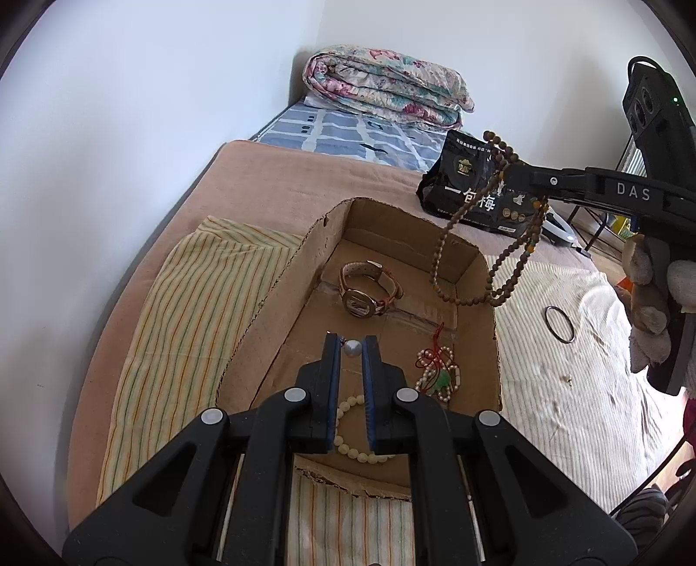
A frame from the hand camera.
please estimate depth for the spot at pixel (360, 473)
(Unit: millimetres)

roughly 152mm

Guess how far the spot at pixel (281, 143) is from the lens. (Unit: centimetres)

roughly 56.4cm

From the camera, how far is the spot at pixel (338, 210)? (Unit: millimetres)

roughly 269mm

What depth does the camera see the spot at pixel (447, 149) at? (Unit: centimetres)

roughly 37.5cm

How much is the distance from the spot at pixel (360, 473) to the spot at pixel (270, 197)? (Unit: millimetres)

roughly 357mm

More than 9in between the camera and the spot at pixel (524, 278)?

yes

